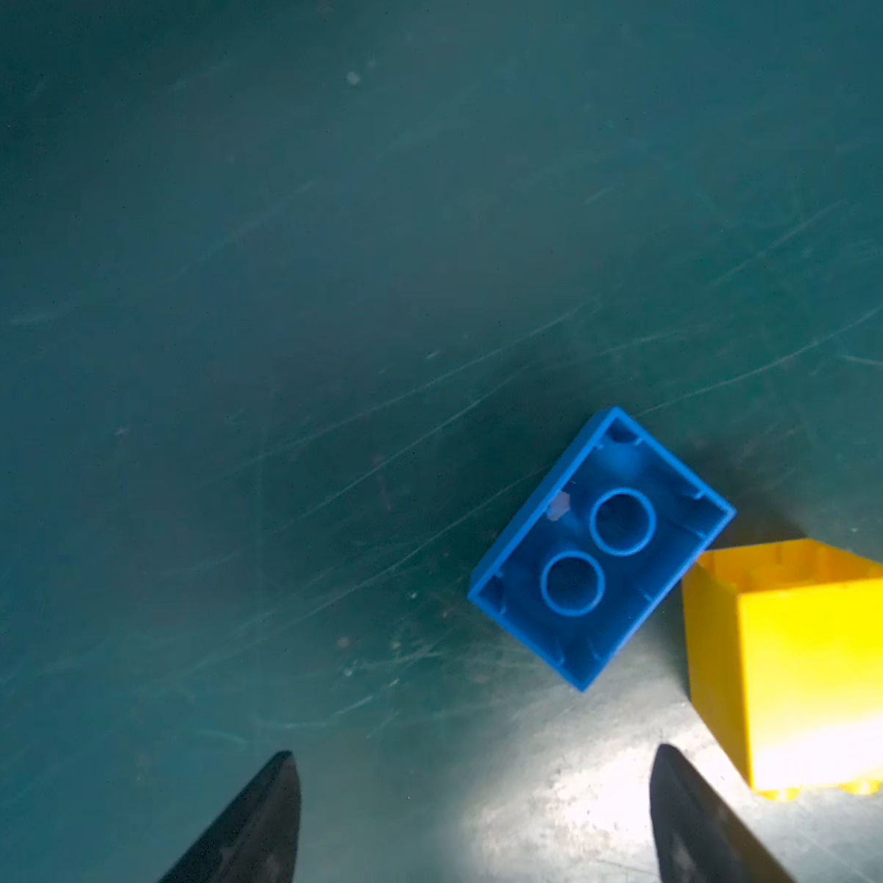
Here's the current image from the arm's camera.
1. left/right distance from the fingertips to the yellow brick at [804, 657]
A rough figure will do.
The side offset from the fingertips to the yellow brick at [804, 657] works out to 65 mm to the right.
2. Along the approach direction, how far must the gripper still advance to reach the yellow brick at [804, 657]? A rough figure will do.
The along-axis distance from the fingertips to the yellow brick at [804, 657] works out to 9 mm.
